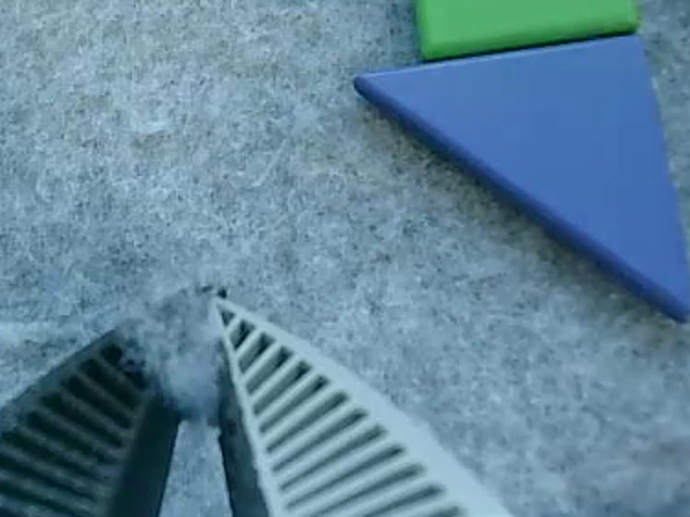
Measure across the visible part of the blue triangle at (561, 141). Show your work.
True size: about 3.3 cm
Endpoints: (517, 204), (637, 37)
Size in the image = sqrt((637 - 517)^2 + (204 - 37)^2) = 206 px
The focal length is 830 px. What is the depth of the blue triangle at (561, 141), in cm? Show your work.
Distance = focal length * true size / size in the image = 830 * 3.3 / 206 = 13.3 cm
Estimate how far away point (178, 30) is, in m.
0.164
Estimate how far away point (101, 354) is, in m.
0.117
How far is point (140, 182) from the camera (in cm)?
16.0
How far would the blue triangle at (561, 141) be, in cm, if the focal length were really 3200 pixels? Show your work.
Distance = focal length * true size / size in the image = 3200 * 3.3 / 206 = 51.3 cm
